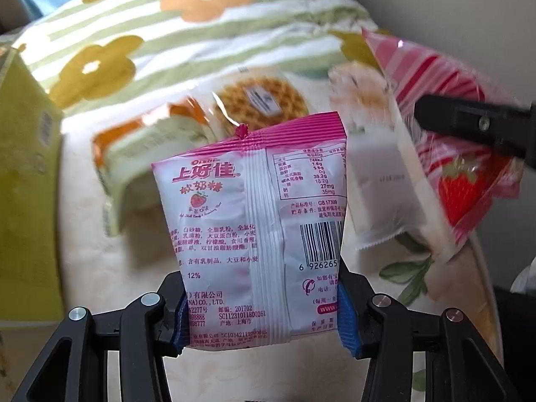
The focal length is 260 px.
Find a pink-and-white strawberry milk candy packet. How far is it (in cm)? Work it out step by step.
Location: (256, 207)
Edge pixels: (176, 254), (344, 219)
Span in the image = √((344 − 176)² + (254 − 219)²) = 172 px
Real span ≈ 6.5 cm
Depth = focal length × real span ÷ span in the image = 260 × 6.5 ÷ 172 = 9.8 cm
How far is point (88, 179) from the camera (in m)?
0.209
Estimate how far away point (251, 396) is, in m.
0.155
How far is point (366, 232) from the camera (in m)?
0.195
